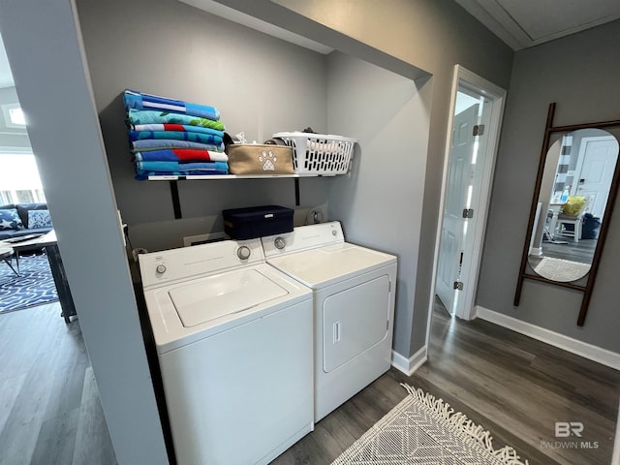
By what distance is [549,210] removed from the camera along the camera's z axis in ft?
6.58

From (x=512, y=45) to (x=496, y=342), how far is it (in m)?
2.39

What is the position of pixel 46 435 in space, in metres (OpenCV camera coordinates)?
(-1.51, 1.17, 1.42)

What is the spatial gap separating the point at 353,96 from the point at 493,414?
2316mm

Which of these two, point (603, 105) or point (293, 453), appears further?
point (603, 105)

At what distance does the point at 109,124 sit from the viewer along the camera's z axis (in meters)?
1.31

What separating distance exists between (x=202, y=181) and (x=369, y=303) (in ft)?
4.32

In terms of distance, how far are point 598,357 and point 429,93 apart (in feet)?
7.76

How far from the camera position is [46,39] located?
54cm

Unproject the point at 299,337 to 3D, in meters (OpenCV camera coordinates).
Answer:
(-0.05, 0.51, 1.20)

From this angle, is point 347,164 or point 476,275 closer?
point 347,164

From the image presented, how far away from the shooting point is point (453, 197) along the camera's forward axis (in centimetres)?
253

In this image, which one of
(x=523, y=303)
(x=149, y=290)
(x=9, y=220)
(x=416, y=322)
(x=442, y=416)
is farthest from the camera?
(x=9, y=220)

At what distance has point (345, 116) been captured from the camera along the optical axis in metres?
1.97

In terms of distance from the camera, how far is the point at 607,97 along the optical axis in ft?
5.43

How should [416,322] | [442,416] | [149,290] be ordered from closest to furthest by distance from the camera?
[149,290]
[442,416]
[416,322]

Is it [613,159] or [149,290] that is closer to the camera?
[149,290]

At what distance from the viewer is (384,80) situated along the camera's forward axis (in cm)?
164

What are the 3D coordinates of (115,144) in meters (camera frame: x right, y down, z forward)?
(-1.05, -0.47, 1.33)

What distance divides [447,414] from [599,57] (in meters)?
2.53

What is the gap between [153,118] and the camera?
45.8 inches

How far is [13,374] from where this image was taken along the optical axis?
1.86 metres

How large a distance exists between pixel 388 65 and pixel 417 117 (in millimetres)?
360
